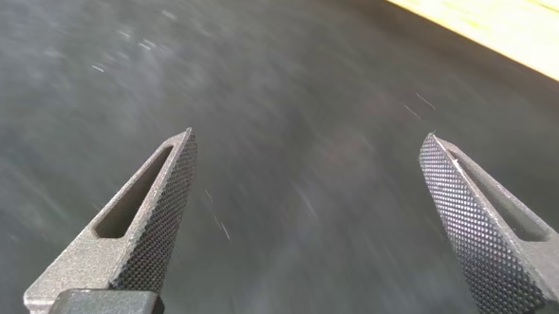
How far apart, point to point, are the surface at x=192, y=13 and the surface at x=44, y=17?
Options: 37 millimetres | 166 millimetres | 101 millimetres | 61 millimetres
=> 166 millimetres
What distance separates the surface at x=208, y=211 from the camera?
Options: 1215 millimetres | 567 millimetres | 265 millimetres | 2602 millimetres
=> 265 millimetres
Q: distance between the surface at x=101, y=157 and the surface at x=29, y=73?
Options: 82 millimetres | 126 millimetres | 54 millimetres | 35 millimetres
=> 126 millimetres
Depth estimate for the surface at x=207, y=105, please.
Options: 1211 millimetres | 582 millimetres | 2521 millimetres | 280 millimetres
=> 280 millimetres
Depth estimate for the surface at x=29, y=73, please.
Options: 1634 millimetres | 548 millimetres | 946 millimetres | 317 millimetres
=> 317 millimetres
